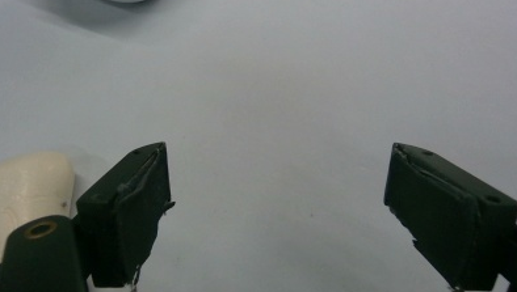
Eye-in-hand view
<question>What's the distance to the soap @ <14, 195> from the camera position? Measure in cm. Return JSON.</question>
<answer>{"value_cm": 12.7}</answer>
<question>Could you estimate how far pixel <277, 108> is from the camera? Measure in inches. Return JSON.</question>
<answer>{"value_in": 7.4}</answer>
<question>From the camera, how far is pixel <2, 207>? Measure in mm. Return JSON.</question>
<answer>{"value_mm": 124}</answer>
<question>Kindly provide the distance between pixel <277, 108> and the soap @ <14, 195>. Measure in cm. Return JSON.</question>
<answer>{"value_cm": 14.7}</answer>
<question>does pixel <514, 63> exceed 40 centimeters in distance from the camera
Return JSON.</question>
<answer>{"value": false}</answer>
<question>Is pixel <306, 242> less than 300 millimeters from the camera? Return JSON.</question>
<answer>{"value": true}</answer>
